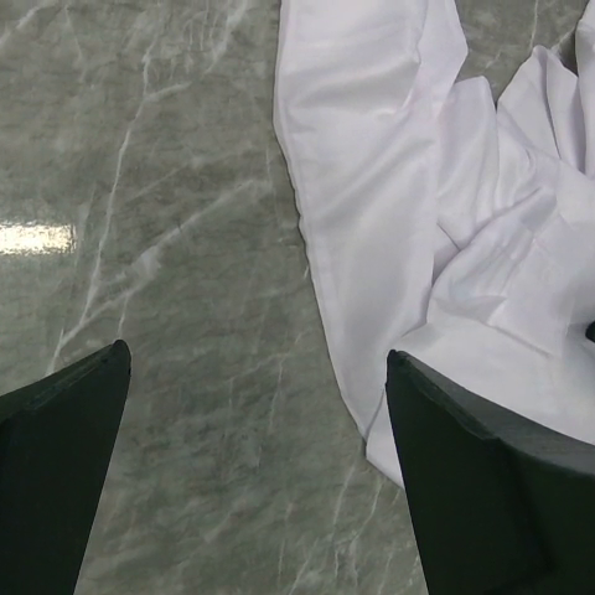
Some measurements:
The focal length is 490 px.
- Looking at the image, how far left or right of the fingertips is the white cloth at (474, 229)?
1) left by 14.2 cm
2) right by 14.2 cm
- 2) right by 14.2 cm
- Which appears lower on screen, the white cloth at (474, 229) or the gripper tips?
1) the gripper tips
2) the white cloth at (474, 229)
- 1) the gripper tips
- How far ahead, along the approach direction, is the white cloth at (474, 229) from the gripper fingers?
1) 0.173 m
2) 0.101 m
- 1) 0.173 m
